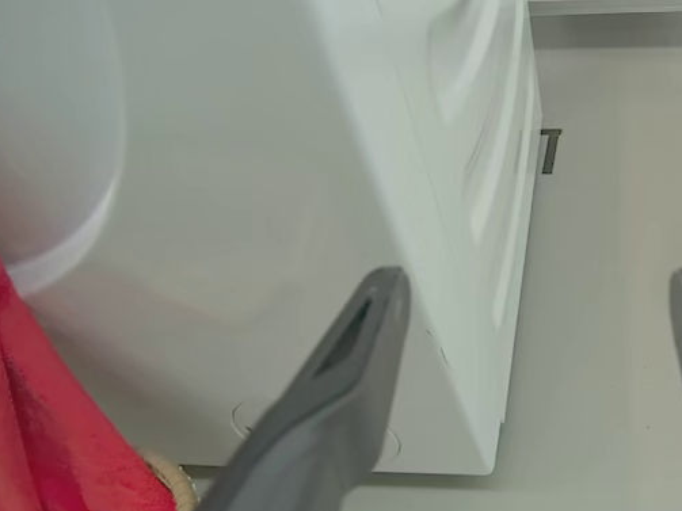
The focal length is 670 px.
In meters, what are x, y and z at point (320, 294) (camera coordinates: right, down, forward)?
(-0.008, 0.019, 0.323)

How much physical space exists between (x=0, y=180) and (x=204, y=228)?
0.108 m

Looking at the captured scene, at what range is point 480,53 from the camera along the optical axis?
0.417m

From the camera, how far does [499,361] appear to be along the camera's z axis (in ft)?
1.491

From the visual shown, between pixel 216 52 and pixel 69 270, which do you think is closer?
pixel 216 52

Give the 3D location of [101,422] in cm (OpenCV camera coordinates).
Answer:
(-12.2, 8.8, 39.3)

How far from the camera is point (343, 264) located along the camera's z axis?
0.991ft

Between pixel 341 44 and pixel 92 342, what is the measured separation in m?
0.250

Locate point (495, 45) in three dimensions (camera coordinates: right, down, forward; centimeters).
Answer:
(10.8, -14.9, 45.7)

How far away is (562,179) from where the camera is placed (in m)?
0.644

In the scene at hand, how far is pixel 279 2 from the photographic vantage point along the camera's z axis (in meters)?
0.212

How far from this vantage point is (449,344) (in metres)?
0.349

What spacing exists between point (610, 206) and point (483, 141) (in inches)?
9.45

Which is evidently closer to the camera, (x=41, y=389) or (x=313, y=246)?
(x=313, y=246)

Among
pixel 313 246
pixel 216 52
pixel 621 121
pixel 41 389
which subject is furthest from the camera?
pixel 621 121

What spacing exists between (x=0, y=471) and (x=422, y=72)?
29.0cm

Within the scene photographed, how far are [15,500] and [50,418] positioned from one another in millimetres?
49

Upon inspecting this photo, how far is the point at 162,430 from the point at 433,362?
0.213 meters

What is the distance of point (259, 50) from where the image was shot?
22.8 cm

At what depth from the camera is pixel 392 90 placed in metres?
0.273

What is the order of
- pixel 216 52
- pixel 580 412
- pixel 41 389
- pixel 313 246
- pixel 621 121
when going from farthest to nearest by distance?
1. pixel 621 121
2. pixel 580 412
3. pixel 41 389
4. pixel 313 246
5. pixel 216 52

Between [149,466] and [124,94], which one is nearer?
[124,94]

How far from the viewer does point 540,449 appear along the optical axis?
1.514 feet
